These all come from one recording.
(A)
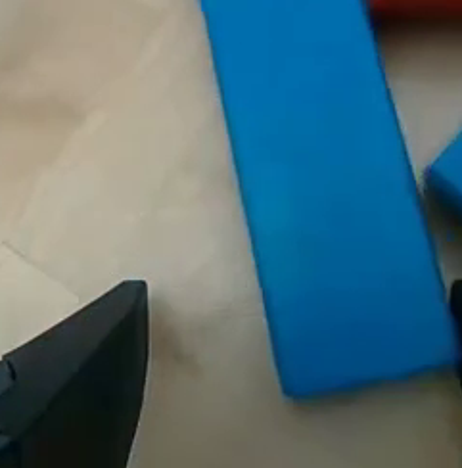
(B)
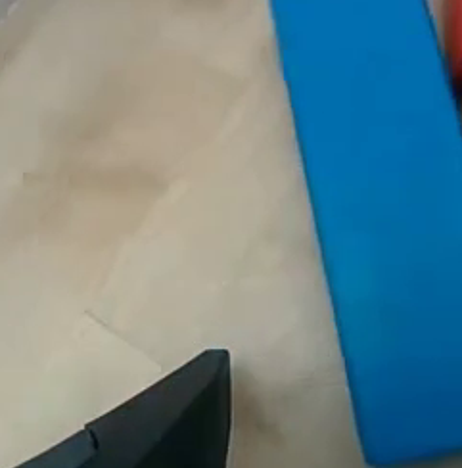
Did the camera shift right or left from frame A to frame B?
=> Left
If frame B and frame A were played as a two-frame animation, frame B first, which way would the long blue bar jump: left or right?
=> Left
